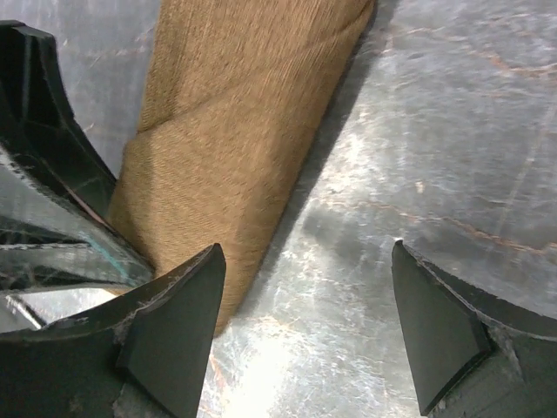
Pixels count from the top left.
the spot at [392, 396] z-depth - 17 cm
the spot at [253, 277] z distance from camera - 19 cm
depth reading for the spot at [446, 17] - 13 cm
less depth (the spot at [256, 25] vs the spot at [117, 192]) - the spot at [256, 25]
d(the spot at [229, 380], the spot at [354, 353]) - 8 cm
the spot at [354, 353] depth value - 17 cm
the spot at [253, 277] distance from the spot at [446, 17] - 14 cm
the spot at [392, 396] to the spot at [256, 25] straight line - 17 cm
